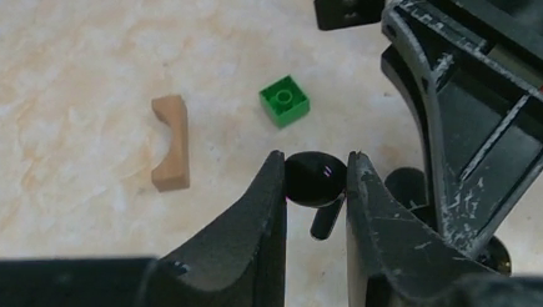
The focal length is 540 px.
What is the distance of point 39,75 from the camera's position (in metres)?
0.517

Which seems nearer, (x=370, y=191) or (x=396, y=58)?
(x=370, y=191)

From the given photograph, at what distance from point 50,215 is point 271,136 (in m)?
0.187

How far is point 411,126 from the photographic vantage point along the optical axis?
45.4cm

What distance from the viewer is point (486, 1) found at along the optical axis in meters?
0.236

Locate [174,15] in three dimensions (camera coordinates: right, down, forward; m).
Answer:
(-0.096, -0.137, 0.534)

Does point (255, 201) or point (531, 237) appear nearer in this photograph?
point (255, 201)

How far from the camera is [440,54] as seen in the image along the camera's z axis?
0.789 feet

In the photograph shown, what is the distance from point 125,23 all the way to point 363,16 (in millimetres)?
306

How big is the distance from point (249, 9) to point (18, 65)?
0.736ft

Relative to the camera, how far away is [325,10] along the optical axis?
29.7cm

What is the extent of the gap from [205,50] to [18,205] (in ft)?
0.671

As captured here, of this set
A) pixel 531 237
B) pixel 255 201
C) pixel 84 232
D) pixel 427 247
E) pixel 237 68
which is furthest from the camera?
pixel 237 68

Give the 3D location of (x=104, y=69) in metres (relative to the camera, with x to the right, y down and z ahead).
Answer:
(-0.155, -0.079, 0.513)

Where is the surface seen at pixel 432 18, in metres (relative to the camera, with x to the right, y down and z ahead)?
(0.074, -0.062, 0.239)

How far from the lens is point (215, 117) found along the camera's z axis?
1.567 feet

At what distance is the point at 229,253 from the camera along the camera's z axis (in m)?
0.084

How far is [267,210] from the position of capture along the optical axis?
103 mm

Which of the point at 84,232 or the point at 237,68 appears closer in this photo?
the point at 84,232

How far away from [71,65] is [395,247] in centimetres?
49.0

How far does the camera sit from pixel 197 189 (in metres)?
0.450

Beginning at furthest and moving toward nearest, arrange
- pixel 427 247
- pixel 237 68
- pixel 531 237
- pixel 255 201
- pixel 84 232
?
pixel 237 68 > pixel 84 232 > pixel 531 237 > pixel 255 201 > pixel 427 247

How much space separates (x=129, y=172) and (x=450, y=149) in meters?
0.300
